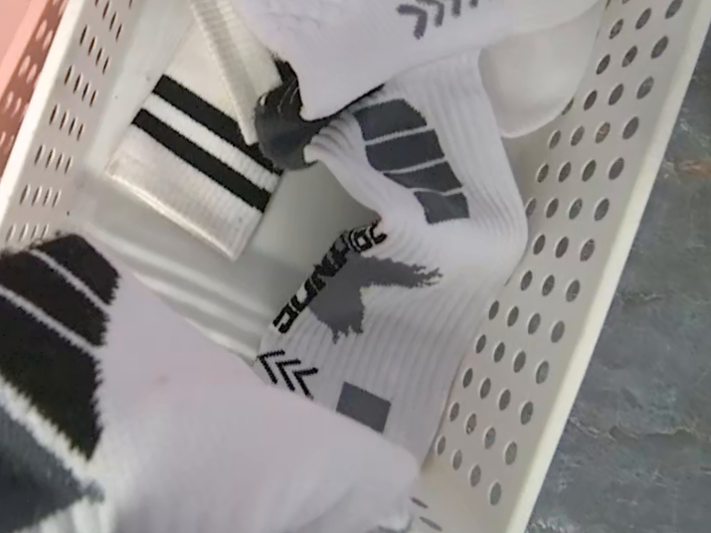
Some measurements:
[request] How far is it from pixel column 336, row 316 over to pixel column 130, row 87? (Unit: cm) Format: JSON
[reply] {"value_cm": 13.6}
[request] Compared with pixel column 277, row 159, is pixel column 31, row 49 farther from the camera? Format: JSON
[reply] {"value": false}
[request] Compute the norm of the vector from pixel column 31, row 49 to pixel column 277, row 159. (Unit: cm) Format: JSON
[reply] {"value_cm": 10.2}
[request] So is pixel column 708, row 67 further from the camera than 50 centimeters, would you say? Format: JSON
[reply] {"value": false}
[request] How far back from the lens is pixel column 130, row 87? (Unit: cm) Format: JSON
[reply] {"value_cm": 29.2}
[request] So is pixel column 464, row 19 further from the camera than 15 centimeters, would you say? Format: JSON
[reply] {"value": true}
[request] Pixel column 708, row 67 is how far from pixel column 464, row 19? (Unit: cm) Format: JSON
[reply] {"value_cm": 14.5}
